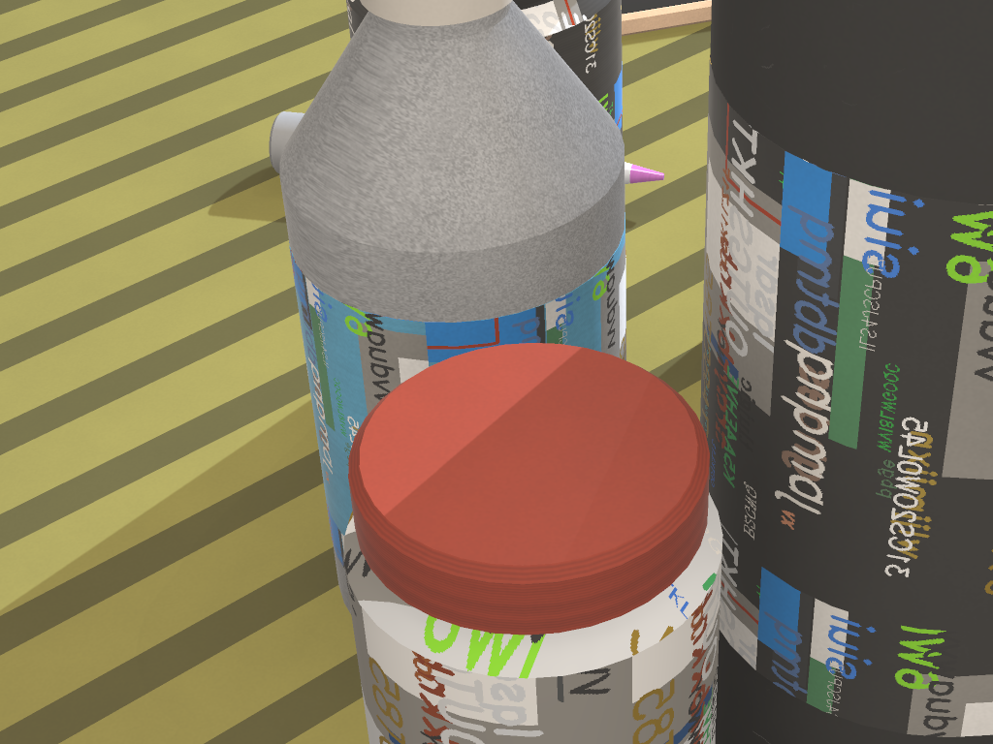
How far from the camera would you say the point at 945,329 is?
10.97 inches

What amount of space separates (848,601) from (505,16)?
122 mm

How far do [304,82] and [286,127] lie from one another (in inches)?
2.40

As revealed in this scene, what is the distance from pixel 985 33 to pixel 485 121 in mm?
111

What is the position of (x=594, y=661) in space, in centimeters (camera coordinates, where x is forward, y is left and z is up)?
(28.7, -1.5, -4.5)

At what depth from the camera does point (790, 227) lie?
284mm

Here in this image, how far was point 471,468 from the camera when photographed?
295mm

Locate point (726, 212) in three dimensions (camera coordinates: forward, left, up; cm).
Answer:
(30.1, -3.8, 2.6)

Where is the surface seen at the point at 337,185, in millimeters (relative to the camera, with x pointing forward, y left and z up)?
(343, 29, 35)

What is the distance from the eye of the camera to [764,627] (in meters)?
0.340

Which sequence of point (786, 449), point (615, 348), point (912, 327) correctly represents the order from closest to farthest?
point (912, 327) < point (786, 449) < point (615, 348)

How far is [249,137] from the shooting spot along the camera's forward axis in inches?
23.16

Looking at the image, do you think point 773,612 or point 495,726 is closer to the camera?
point 495,726

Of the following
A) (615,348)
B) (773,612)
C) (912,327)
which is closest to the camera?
(912,327)

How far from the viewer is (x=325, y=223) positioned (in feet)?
1.130

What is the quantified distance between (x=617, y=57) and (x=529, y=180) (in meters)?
0.092

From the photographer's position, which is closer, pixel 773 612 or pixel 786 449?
pixel 786 449

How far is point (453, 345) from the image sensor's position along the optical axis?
13.77 inches

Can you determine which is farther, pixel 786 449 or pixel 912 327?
pixel 786 449

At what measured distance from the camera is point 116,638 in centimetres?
41.9

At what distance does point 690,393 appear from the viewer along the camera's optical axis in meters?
0.477

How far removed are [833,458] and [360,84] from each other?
11.1 cm

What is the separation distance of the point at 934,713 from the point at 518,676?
88 mm
